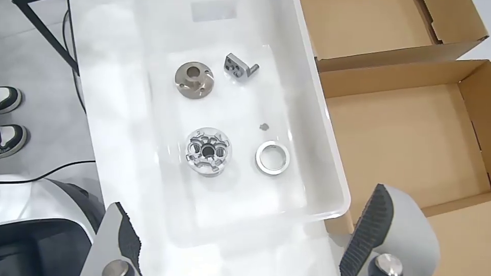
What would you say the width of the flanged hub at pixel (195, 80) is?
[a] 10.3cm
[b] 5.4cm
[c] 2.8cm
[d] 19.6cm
b
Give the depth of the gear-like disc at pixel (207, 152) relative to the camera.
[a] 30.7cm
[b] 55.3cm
a
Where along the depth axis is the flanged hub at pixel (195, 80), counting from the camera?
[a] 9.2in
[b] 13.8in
b
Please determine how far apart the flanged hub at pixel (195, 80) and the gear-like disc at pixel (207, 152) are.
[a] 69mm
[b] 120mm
b
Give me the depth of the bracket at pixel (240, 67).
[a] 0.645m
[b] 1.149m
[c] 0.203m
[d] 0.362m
d
